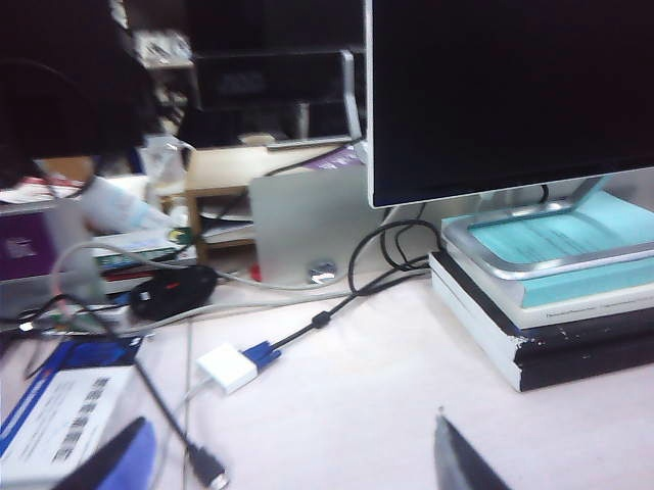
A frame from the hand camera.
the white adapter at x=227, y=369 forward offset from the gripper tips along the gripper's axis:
30.0 cm
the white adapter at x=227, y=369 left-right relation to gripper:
left
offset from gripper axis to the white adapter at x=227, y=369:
left by 10.8 cm; down by 27.1 cm
